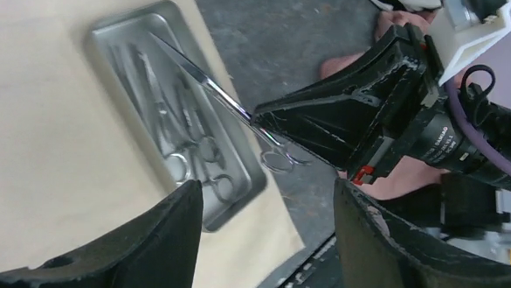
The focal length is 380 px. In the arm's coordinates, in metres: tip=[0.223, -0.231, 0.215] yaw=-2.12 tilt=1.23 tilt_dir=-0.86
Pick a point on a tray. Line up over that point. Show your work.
Tray: pixel (127, 50)
Going straight down, the gripper lands at: (105, 208)
Offset right in the image ≈ 0.006 m
Offset up in the image ≈ 0.137 m
Image right, in the arm's axes = (cos(yaw), sin(yaw)) = (cos(-2.12), sin(-2.12)) = (-0.522, -0.853)
Image up, in the arm's axes = (-sin(yaw), cos(yaw)) = (0.853, -0.522)
Move = offset right × image right + offset up × image up = 0.006 × (-0.522, -0.853) + 0.137 × (0.853, -0.522) = (0.114, -0.077) m
Goal = tip + move = (0.223, -0.231) + (0.114, -0.077) = (0.337, -0.308) m
Length of the move = √(0.114² + (-0.077)²) = 0.138 m
Lined up already (within 0.02 m)? 0.138 ≥ 0.02, so no
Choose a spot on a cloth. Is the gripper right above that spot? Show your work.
Cloth: pixel (24, 172)
Going straight down, the gripper lands at: (105, 208)
Offset right in the image ≈ -0.058 m
Offset up in the image ≈ 0.024 m
Image right, in the arm's axes = (cos(yaw), sin(yaw)) = (cos(-2.12), sin(-2.12)) = (-0.522, -0.853)
Image up, in the arm's axes = (-sin(yaw), cos(yaw)) = (0.853, -0.522)
Move = offset right × image right + offset up × image up = -0.058 × (-0.522, -0.853) + 0.024 × (0.853, -0.522) = (0.051, 0.037) m
Goal = tip + move = (0.223, -0.231) + (0.051, 0.037) = (0.274, -0.194) m
Length of the move = √(0.051² + 0.037²) = 0.063 m
Lined up (within 0.02 m)? 0.063 ≥ 0.02, so no
